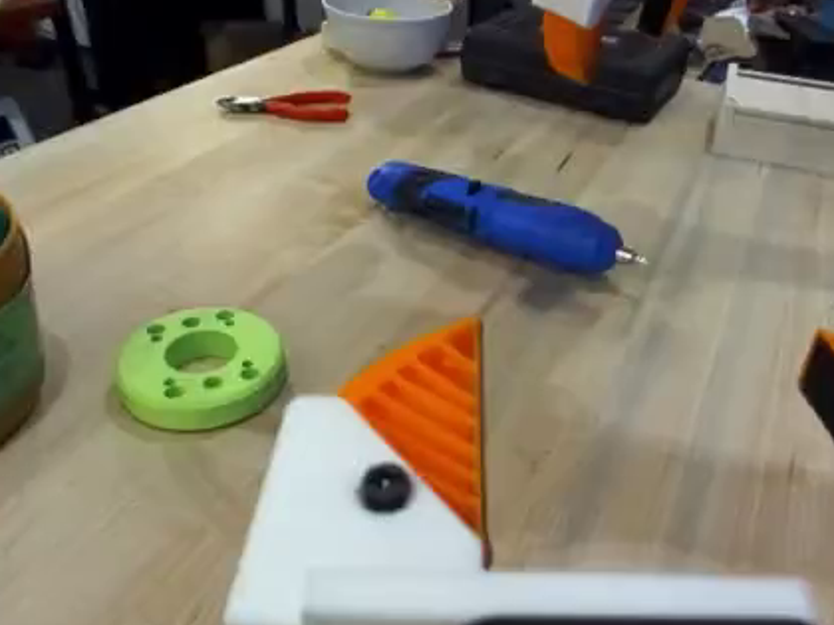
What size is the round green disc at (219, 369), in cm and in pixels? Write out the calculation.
Real span ~ 8.6 cm
Opposite edges: (118, 369), (284, 369)
Span in pixels = 284 - 118 = 166 px
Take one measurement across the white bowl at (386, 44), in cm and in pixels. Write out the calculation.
Real span ~ 14.0 cm
Opposite edges: (324, 28), (447, 28)
Span in pixels = 447 - 324 = 123 px
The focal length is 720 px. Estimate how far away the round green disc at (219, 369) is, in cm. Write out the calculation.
Distance = focal length * real span / span in pixels = 720 * 8.6 / 166 = 37.3 cm
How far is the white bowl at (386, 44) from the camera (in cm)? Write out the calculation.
Distance = focal length * real span / span in pixels = 720 * 14.0 / 123 = 82.0 cm
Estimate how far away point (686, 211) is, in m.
0.625
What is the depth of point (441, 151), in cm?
69.0
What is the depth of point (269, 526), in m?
0.121
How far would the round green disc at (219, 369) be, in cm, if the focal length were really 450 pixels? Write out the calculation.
Distance = focal length * real span / span in pixels = 450 * 8.6 / 166 = 23.3 cm
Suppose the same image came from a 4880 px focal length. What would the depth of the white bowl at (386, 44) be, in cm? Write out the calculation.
Distance = focal length * real span / span in pixels = 4880 * 14.0 / 123 = 555.4 cm
